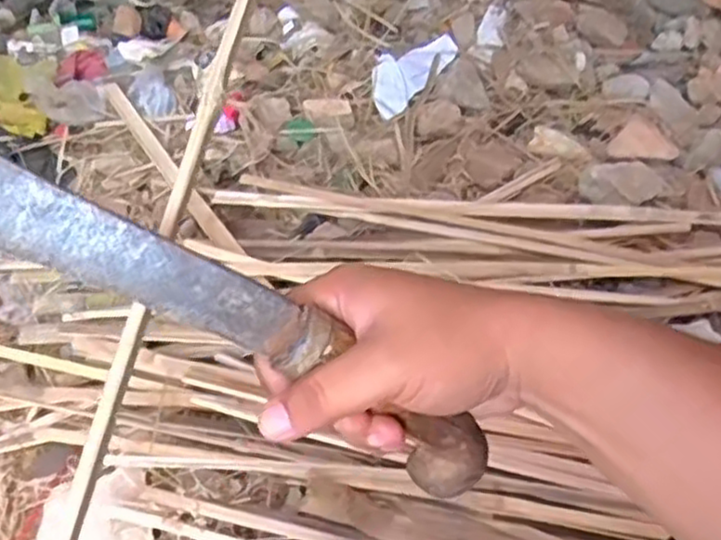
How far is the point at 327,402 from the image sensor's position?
30.3 centimetres

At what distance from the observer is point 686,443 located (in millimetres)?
297

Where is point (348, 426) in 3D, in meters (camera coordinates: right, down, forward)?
(-0.005, 0.069, 0.325)

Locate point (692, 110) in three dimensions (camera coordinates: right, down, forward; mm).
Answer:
(469, -225, 1047)

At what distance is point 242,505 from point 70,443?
7.95 inches

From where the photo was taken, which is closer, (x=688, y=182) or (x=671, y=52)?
(x=688, y=182)

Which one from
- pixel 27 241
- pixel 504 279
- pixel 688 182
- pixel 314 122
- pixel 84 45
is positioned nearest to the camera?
pixel 27 241

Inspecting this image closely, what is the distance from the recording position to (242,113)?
3.489 ft

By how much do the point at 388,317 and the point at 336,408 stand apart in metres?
0.043

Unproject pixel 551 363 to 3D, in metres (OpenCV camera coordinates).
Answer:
(0.081, 0.040, 0.314)

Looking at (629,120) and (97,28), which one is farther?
(97,28)

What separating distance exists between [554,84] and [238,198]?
1.687 feet

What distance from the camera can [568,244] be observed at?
89.7 cm

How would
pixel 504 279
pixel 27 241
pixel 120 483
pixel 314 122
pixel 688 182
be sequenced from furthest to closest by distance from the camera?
pixel 314 122 > pixel 688 182 > pixel 504 279 > pixel 120 483 > pixel 27 241

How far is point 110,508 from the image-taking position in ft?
2.458

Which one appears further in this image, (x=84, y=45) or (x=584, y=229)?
(x=84, y=45)

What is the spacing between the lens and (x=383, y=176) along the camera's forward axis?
1.032m

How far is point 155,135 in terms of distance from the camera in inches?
42.51

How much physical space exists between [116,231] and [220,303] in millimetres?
52

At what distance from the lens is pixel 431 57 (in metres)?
1.167

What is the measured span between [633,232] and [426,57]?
0.452 m

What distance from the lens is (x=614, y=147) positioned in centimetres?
101.2

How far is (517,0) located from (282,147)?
0.501 metres
